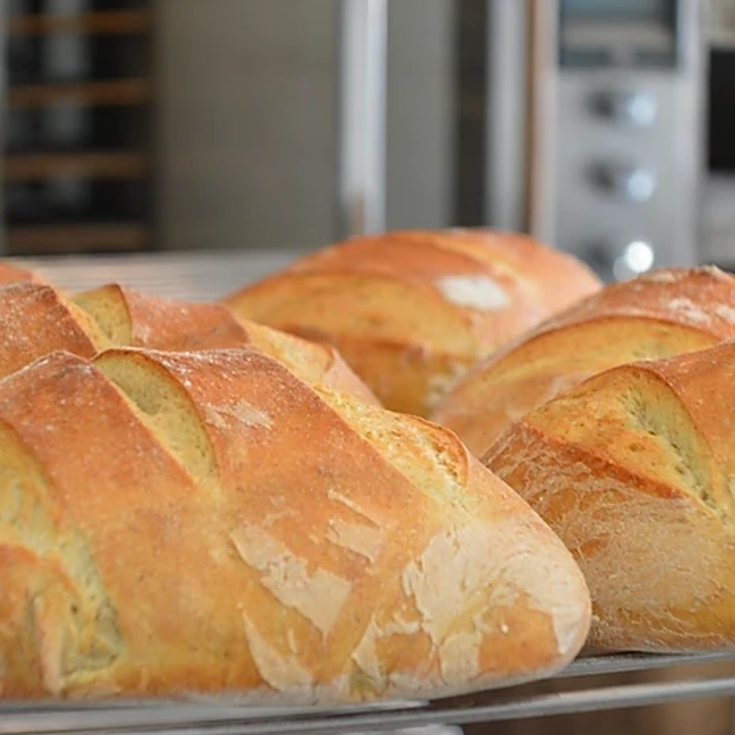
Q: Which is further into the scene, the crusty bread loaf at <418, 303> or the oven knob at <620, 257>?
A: the oven knob
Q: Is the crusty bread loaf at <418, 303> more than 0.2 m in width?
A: nope
